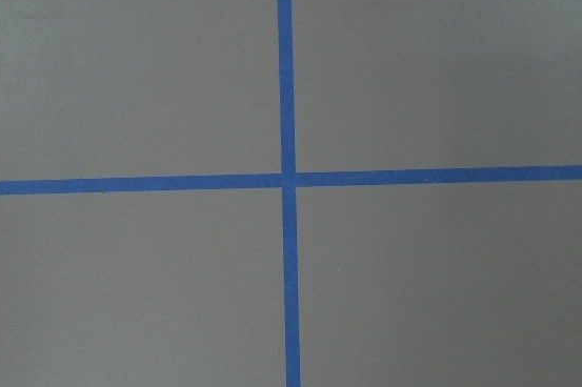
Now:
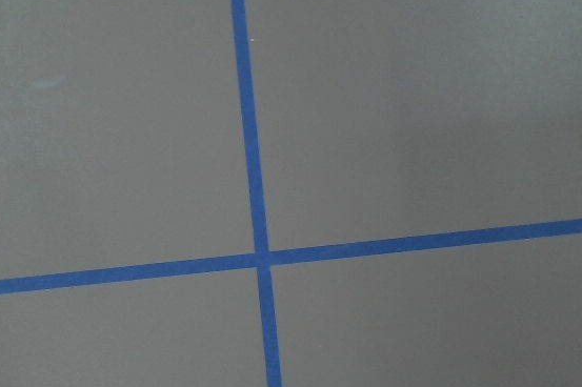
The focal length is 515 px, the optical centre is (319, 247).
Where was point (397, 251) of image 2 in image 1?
[423, 183]
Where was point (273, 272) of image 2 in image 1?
[298, 194]
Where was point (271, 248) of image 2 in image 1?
[297, 170]
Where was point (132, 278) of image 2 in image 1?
[160, 188]
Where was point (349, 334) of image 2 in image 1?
[368, 261]
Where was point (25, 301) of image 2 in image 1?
[58, 203]
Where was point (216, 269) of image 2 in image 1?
[242, 186]
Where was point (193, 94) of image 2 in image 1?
[230, 7]
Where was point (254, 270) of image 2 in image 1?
[279, 190]
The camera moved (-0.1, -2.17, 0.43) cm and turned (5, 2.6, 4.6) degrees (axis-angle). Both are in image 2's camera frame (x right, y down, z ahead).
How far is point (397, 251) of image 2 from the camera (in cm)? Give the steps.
Match in image 1: (423, 183)
Lens distortion: small
Corrected for the turn = (423, 183) rotated by (-5, -2.6, -4.6) degrees = (395, 221)
Shift in y = 221 - 251 = -30 px
Pixels from centre = 221 - 247 = -26 px
Depth = (focal length × move down - pixels from centre × move ahead) / shift = (515 × (-2.17) - (-26) × 0.43) / (-30) = (-1117.55 - (-11.18)) / (-30) = -1106.37 / (-30) = 36.9 cm
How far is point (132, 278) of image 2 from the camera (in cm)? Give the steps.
Match in image 1: (160, 188)
Lens distortion: small
Corrected for the turn = (160, 188) rotated by (-5, -2.6, -4.6) degrees = (132, 247)
Shift in y = 247 - 278 = -31 px
Pixels from centre = 247 - 247 = 0 px
Depth = (focal length × move down - pixels from centre × move ahead) / shift = (515 × (-2.17) - 0 × 0.43) / (-31) = (-1117.55 - 0) / (-31) = -1117.55 / (-31) = 36.0 cm
